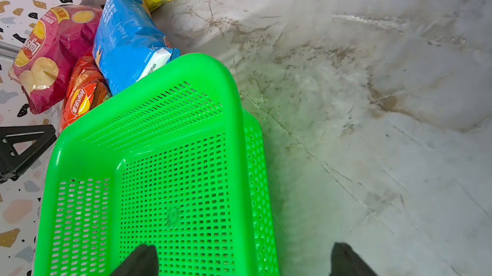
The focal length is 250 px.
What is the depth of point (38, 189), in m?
0.72
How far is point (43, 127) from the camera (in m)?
0.43
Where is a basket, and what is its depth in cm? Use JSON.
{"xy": [158, 169], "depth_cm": 37.2}
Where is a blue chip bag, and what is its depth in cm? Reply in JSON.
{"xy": [130, 50], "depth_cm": 35.6}
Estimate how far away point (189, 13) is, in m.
0.41
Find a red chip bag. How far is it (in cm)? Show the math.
Pixel: (61, 41)
Endpoints: (27, 98), (83, 5)
Apparent span = sqrt((83 - 27)**2 + (98 - 5)**2) = 109 px
Physical span ~ 19.5 cm
Distance from the camera = focal length * physical span / apparent span = 250 * 19.5 / 109 = 44.7 cm
